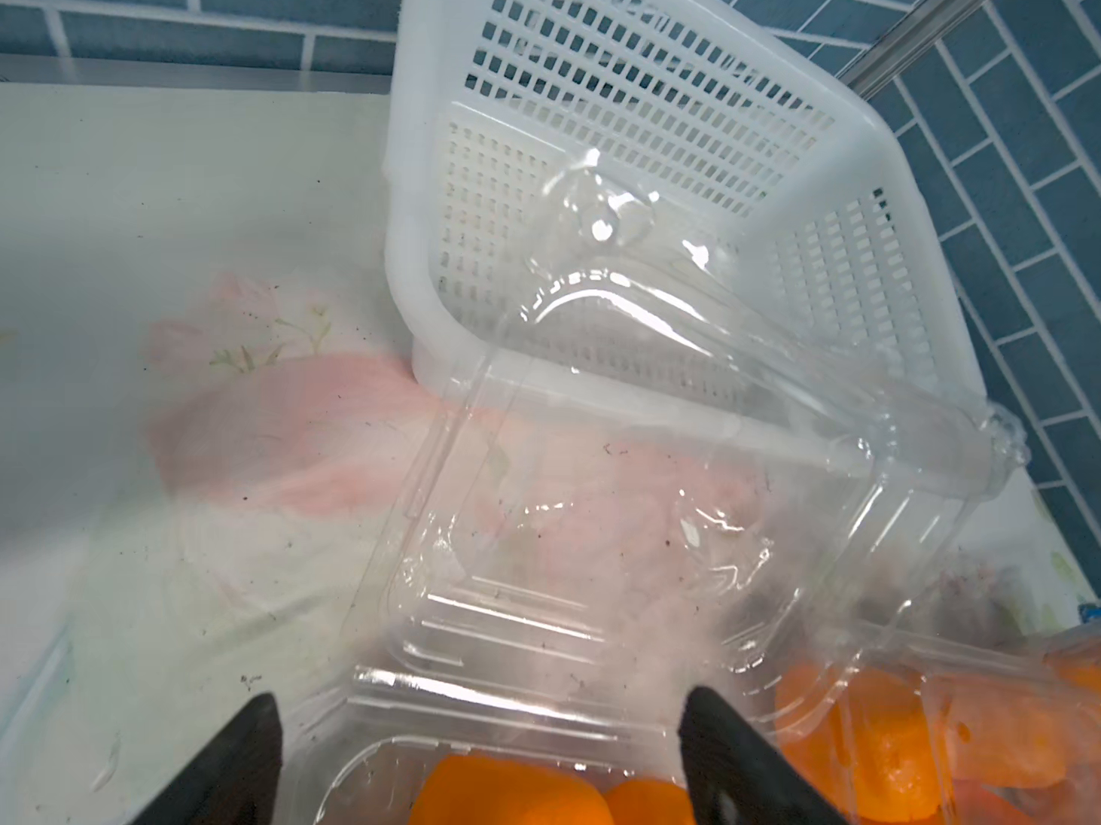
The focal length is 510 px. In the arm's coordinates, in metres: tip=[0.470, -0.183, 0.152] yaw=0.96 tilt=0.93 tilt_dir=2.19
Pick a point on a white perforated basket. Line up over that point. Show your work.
White perforated basket: at (566, 49)
Spot straight below the gripper: (346, 658)
Error right in the image ≈ 0.093 m
Error up in the image ≈ 0.323 m
Image right, in the arm's axes = (cos(yaw), sin(yaw)) = (cos(0.96), sin(0.96)) = (0.574, 0.819)
Image up, in the arm's axes = (-sin(yaw), cos(yaw)) = (-0.819, 0.574)
Move = error right * image right + error up * image up = 0.093 * (0.574, 0.819) + 0.323 * (-0.819, 0.574) = (-0.211, 0.262) m
New position = tip + move = (0.470, -0.183) + (-0.211, 0.262) = (0.259, 0.079) m
Length of the move = sqrt((-0.211)^2 + 0.262^2) = 0.336 m
Already lined up (within 0.02 m)? 0.336 >= 0.02, so no
